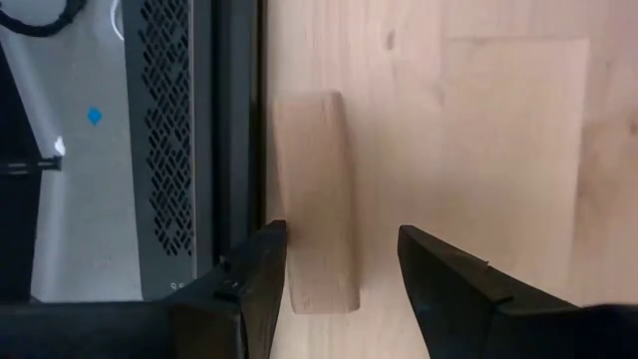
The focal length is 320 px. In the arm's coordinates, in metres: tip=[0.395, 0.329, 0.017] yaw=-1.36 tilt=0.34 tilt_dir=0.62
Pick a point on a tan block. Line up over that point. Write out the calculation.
Tan block: pixel (314, 194)
Going straight down, the gripper lands at: (352, 236)
Gap right in the image: about -0.012 m
Gap up in the image: about 0.014 m
Image right, in the arm's axes = (cos(yaw), sin(yaw)) = (cos(-1.36), sin(-1.36)) = (0.209, -0.978)
Image up, in the arm's axes = (-sin(yaw), cos(yaw)) = (0.978, 0.209)
Move = gap right * image right + gap up * image up = -0.012 * (0.209, -0.978) + 0.014 * (0.978, 0.209) = (0.011, 0.015) m
New position = tip + move = (0.395, 0.329) + (0.011, 0.015) = (0.406, 0.344) m
Length of the move = sqrt(0.011^2 + 0.015^2) = 0.019 m
Lined up to begin with (within 0.02 m)? 0.019 < 0.02, so yes
